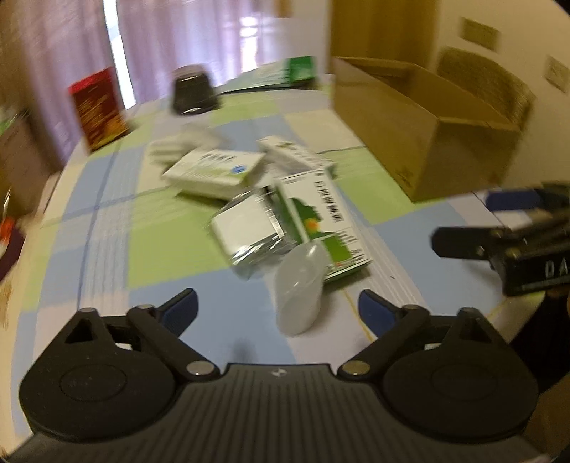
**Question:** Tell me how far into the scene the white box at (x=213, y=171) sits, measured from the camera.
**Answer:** Roughly 31.3 cm

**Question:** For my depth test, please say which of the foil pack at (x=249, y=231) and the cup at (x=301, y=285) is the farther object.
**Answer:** The foil pack

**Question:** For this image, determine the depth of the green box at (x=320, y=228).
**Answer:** Roughly 25.0 cm

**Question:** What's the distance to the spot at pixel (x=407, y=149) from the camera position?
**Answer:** Roughly 32.3 cm

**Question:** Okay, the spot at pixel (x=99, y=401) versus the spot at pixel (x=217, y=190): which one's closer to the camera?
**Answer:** The spot at pixel (x=99, y=401)

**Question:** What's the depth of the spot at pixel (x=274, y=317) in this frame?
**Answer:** Roughly 23.4 cm

